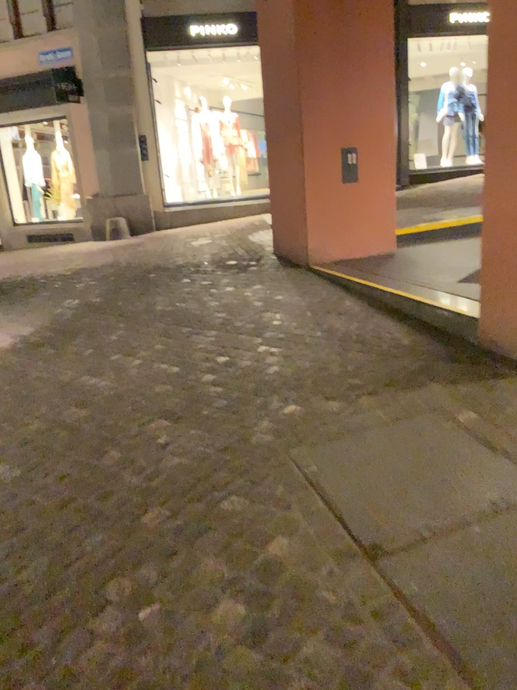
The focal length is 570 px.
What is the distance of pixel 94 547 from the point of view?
2047 mm

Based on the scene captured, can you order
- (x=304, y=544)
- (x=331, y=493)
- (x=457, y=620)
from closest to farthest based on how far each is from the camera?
(x=457, y=620), (x=304, y=544), (x=331, y=493)

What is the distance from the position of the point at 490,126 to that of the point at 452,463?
1.69 metres

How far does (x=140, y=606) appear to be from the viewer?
174cm

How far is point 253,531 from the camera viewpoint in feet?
6.57

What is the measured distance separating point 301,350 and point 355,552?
1.77 meters

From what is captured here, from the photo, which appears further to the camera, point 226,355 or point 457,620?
point 226,355

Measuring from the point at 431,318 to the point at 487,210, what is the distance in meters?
0.87

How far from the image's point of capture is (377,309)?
13.2 feet

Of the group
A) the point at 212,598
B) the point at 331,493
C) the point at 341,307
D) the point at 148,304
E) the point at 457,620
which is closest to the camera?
the point at 457,620

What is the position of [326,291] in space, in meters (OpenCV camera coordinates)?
(0.55, -0.37, 4.64)

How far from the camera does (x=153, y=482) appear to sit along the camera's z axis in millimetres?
2379

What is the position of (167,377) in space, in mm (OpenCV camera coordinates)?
(-539, 238, 3422)

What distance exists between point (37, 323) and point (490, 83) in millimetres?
3822

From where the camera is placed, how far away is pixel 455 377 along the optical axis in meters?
2.89

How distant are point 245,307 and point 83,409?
5.51 ft

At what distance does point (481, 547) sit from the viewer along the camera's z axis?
5.82ft

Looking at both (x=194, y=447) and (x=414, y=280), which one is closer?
(x=194, y=447)

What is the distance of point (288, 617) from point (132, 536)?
71 centimetres

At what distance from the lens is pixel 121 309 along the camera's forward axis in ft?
16.2

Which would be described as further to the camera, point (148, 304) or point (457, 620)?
point (148, 304)

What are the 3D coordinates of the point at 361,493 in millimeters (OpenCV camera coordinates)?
(381, 573, 2111)

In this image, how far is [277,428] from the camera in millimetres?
2654
